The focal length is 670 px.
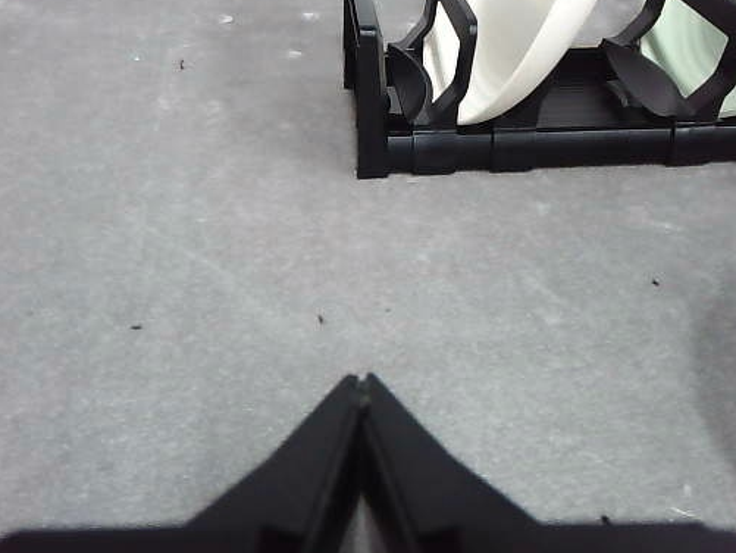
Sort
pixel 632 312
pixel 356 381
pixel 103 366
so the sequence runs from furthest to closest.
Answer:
pixel 632 312 > pixel 103 366 > pixel 356 381

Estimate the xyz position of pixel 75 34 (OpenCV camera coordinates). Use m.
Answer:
(-0.209, -0.173, 0.474)

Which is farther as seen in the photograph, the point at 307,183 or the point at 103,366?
the point at 307,183

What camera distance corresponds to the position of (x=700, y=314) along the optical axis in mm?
278

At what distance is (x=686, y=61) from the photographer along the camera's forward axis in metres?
0.38

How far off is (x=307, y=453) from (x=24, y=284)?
0.749 ft

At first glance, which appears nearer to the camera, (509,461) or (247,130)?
(509,461)

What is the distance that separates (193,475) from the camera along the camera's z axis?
0.22 metres

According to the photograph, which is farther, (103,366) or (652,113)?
(652,113)

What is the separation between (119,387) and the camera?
24.1 centimetres

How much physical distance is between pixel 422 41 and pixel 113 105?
191mm

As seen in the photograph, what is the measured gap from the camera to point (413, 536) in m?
0.07

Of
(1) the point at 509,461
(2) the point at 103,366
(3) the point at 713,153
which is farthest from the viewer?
(3) the point at 713,153

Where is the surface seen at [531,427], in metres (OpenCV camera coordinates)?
(0.057, 0.052, 0.234)

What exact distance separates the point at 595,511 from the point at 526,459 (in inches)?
1.00

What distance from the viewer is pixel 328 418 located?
0.11 m

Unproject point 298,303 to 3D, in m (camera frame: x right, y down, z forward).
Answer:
(-0.029, 0.011, 0.276)

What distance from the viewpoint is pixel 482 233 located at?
0.32 metres

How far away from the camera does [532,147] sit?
349 millimetres

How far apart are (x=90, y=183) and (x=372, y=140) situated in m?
0.14

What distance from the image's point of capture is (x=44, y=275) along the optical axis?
283 mm

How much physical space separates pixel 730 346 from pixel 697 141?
0.458ft

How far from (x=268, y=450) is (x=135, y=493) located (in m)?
0.04
